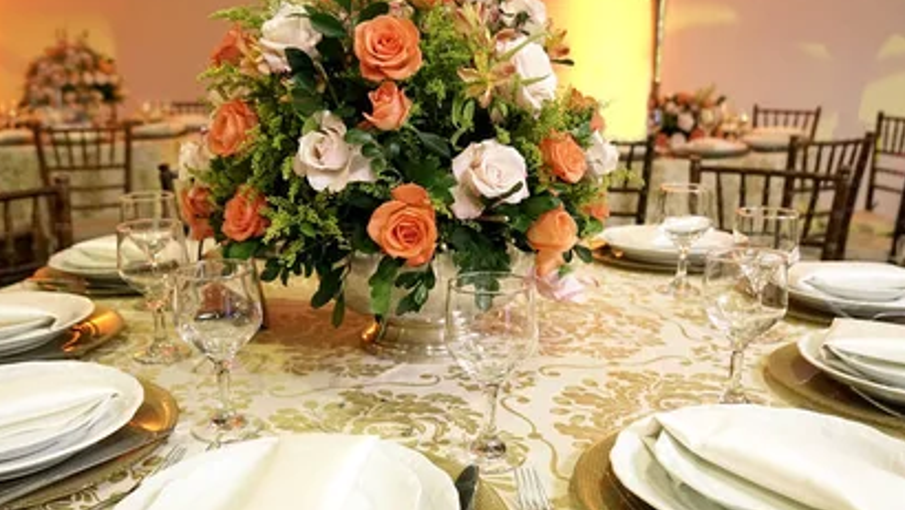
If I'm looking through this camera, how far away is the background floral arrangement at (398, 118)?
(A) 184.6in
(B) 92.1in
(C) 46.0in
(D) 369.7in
C

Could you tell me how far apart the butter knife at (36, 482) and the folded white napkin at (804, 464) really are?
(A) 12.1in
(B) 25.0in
B

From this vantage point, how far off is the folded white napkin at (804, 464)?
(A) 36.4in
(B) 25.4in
A

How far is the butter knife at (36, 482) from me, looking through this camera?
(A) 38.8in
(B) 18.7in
A

